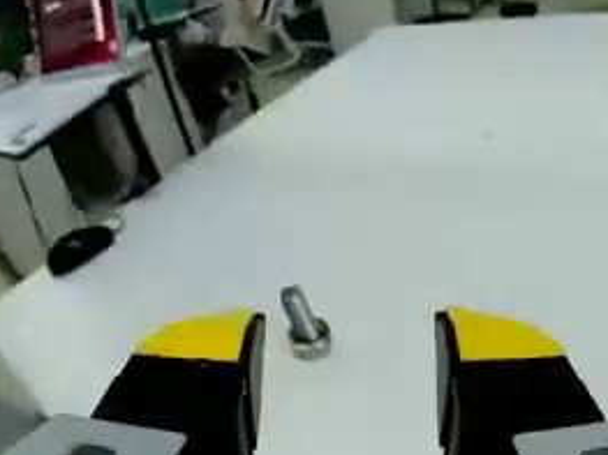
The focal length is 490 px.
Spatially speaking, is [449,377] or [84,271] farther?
[84,271]

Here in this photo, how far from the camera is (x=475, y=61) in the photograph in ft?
2.866

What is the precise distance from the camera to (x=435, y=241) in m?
0.489

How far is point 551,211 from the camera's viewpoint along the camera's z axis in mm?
460

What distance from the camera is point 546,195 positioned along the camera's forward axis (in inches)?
19.03

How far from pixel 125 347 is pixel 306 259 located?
8.45 inches

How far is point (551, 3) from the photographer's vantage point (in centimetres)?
338.1

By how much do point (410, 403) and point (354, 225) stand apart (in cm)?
25.0

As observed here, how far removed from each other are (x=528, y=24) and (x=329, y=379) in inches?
37.68

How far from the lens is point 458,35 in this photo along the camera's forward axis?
103.4 centimetres

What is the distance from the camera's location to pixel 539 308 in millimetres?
371

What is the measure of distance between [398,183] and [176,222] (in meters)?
0.309

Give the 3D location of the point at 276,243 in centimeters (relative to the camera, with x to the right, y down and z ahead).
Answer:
(-3.2, 1.9, 56.8)

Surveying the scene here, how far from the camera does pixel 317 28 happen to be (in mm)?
3916

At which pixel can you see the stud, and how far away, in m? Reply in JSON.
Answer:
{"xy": [304, 319], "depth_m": 0.394}

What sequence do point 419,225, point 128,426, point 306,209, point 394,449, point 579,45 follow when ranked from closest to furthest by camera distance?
point 128,426 → point 394,449 → point 419,225 → point 306,209 → point 579,45

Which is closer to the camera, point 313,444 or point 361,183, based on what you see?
point 313,444

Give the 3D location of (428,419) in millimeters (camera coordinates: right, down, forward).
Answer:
(85, 143, 327)
